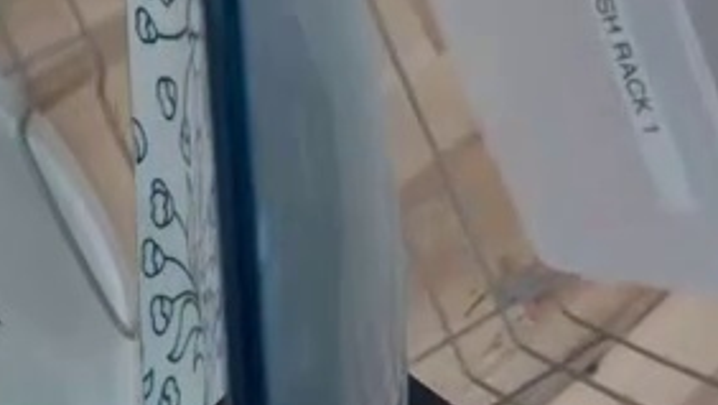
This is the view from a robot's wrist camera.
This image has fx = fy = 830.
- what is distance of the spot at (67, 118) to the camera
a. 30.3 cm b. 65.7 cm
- a.
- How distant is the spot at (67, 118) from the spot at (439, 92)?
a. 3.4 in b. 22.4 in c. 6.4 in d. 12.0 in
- c.
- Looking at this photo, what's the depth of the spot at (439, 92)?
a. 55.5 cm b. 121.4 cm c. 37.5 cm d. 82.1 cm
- c.
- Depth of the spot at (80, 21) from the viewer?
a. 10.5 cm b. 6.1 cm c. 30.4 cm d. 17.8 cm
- c.
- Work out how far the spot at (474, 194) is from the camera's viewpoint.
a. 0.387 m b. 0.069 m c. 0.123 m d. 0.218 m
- a.
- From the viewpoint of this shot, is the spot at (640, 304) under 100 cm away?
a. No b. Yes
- b.
